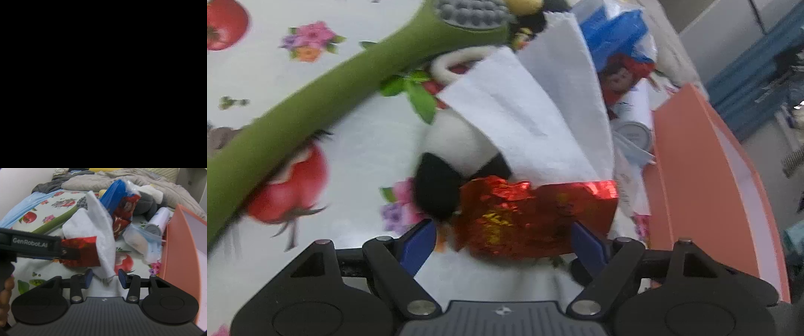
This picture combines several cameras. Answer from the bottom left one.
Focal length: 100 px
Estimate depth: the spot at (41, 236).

6.9 centimetres

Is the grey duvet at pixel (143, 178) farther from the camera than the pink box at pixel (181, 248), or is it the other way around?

The grey duvet

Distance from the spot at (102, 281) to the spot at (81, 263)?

5.4 centimetres

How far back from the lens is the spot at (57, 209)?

35.6 centimetres

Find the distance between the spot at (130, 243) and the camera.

20.5 centimetres

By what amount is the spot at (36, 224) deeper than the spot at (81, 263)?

11.8 centimetres

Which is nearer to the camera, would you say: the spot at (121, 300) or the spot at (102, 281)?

The spot at (121, 300)

